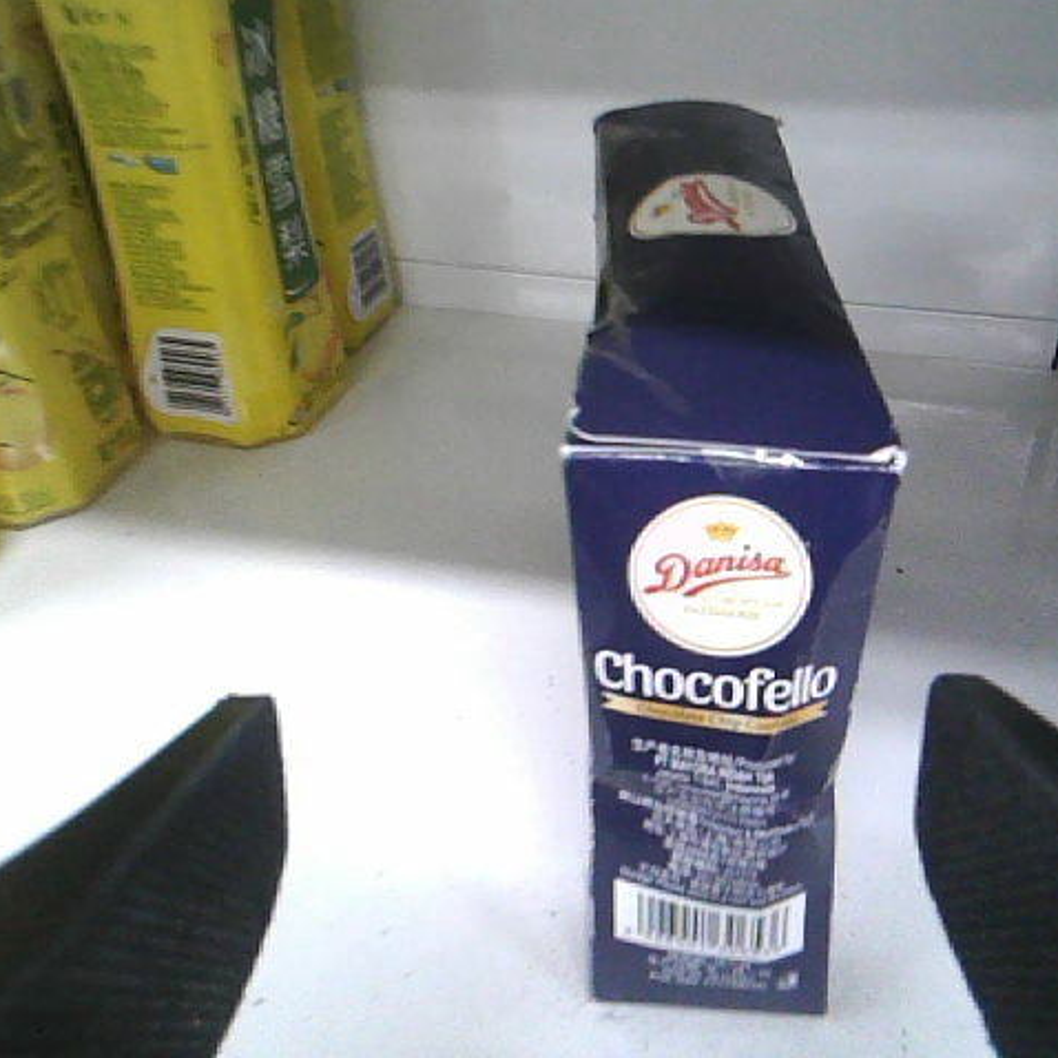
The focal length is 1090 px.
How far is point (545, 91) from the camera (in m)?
0.40
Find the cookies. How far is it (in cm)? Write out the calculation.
Pixel: (718, 662)
Edge pixels: (572, 542), (878, 574)
Span in pixels = √((878 − 572)² + (574 − 542)²) = 308 px
Actual span ≈ 3.9 cm
Depth = focal length × actual span ÷ span in pixels = 1090 × 3.9 ÷ 308 = 13.8 cm
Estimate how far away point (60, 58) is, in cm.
30.4
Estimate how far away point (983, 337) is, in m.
0.41
